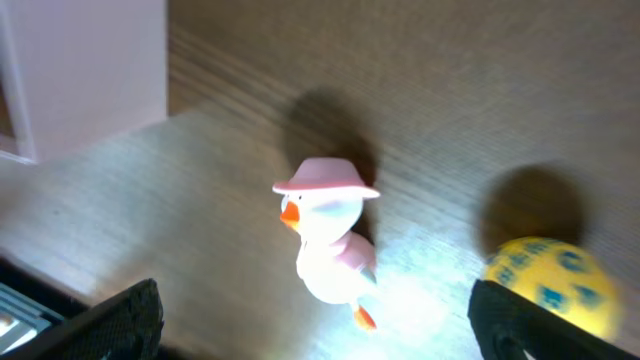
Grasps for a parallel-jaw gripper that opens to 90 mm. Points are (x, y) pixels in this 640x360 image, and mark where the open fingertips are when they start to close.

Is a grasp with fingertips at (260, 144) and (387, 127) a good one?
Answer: No

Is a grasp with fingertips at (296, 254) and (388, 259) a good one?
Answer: Yes

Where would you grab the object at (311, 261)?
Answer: [[289, 246], [394, 254]]

